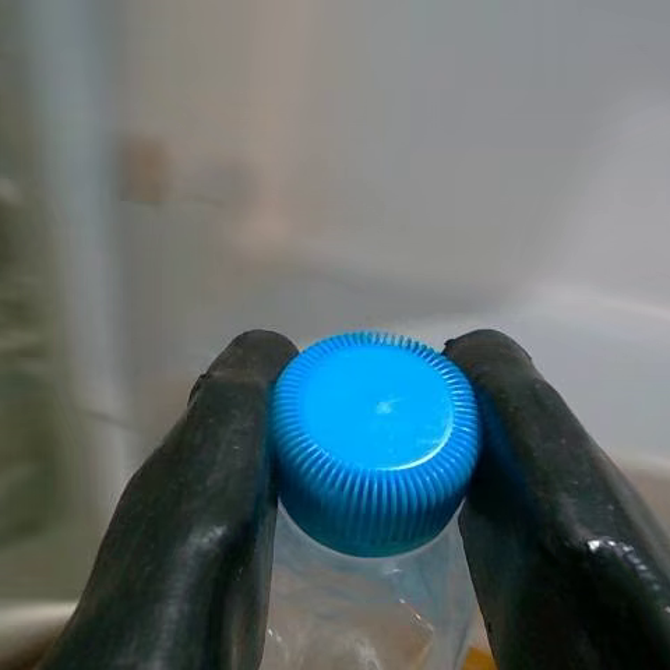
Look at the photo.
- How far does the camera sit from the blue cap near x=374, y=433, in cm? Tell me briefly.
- The blue cap near x=374, y=433 has a depth from the camera of 7.2 centimetres.
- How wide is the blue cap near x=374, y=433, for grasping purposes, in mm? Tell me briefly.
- The span of the blue cap near x=374, y=433 from edge to edge is 26 millimetres.
